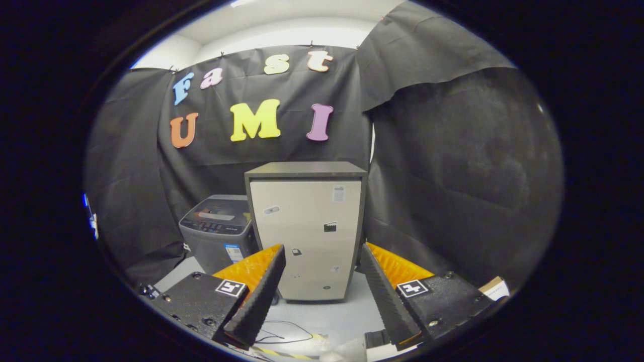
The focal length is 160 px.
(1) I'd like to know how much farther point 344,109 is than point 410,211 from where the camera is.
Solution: Point 344,109 is farther by 0.323 metres.
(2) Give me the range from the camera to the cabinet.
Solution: Depth: 0.508 metres.
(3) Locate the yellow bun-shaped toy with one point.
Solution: I can't answer that: there isn't a yellow bun-shaped toy in the photo.
